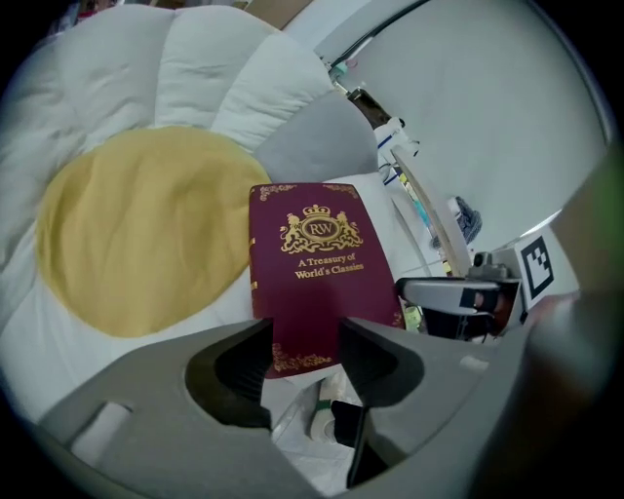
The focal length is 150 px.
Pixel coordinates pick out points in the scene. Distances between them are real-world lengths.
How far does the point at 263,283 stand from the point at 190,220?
0.388 ft

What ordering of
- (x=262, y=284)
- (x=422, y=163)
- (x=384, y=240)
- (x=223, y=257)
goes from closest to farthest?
(x=262, y=284), (x=223, y=257), (x=384, y=240), (x=422, y=163)

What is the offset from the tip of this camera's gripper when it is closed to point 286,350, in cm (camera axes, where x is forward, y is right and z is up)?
(0.9, -3.2, -3.7)

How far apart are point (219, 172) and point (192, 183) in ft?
0.170

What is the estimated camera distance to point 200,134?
0.198m

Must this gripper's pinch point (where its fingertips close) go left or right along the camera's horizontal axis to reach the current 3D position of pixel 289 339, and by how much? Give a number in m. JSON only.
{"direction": "left", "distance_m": 0.030}

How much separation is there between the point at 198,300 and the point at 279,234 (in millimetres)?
116

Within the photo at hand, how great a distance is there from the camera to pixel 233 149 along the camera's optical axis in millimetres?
240

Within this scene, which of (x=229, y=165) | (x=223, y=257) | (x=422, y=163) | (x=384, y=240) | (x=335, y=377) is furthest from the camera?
(x=422, y=163)

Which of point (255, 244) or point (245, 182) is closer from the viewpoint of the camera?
point (255, 244)

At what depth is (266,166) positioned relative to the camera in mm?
285

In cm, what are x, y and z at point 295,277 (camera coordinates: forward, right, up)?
(14.6, -1.7, -2.7)

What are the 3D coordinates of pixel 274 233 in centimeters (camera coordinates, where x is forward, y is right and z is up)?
(16.1, -4.3, 1.9)

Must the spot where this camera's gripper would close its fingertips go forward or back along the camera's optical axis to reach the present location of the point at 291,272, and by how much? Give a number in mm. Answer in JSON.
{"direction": "forward", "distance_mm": 37}

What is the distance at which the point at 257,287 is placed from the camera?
0.137 m

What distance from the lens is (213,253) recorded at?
6.15 inches

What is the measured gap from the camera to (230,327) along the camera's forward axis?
0.070 m

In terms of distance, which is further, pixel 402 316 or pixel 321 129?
pixel 321 129

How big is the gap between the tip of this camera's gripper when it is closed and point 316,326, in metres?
0.030

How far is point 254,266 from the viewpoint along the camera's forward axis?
14.4cm

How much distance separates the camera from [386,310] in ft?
0.483

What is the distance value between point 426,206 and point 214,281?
0.357 meters

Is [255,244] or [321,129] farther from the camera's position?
[321,129]

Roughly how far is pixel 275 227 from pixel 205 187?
0.122 m

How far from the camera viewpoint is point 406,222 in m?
0.764

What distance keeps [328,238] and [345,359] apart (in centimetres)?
12.1

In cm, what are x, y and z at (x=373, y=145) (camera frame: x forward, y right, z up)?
(33.2, 16.2, 28.2)
